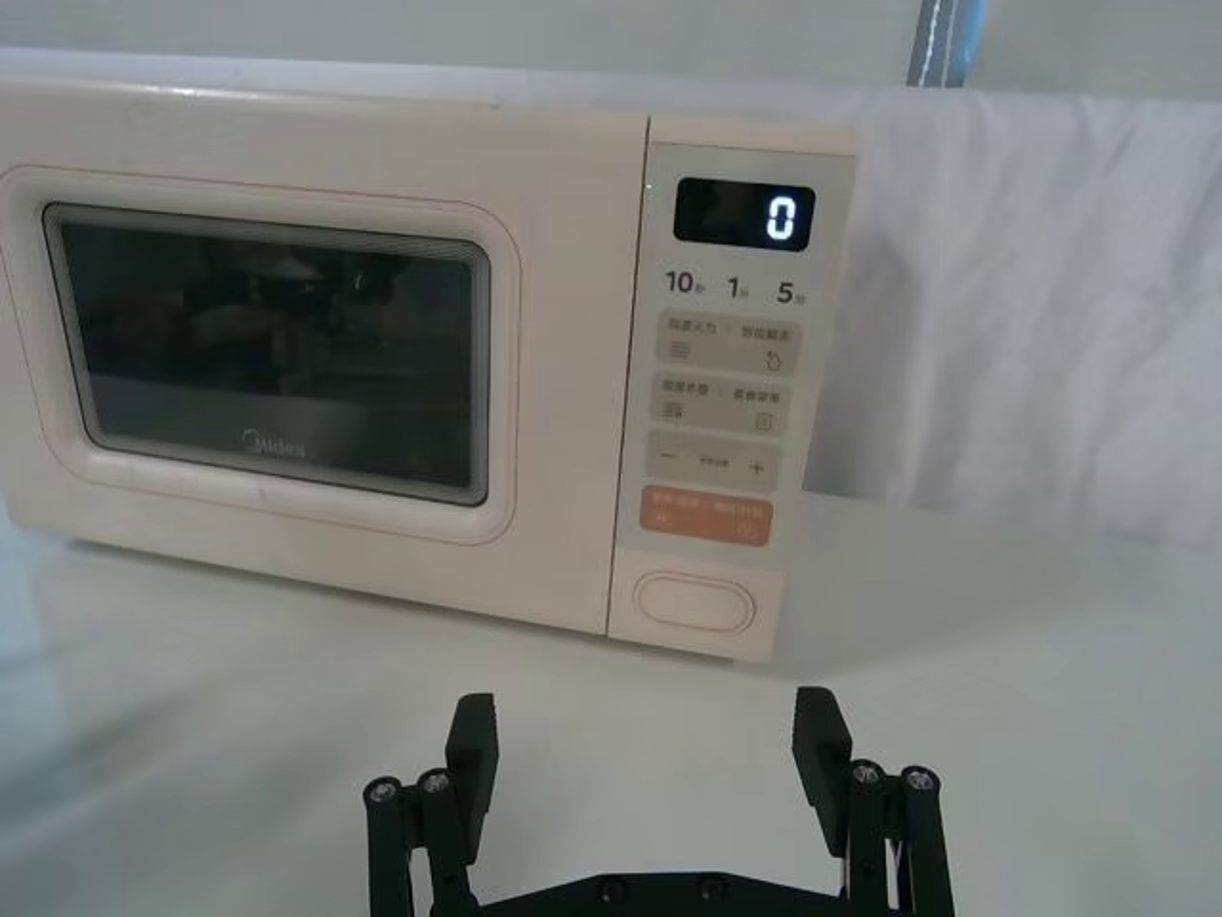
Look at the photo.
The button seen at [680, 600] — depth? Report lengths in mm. 356 mm
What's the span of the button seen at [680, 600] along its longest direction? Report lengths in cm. 5.7 cm
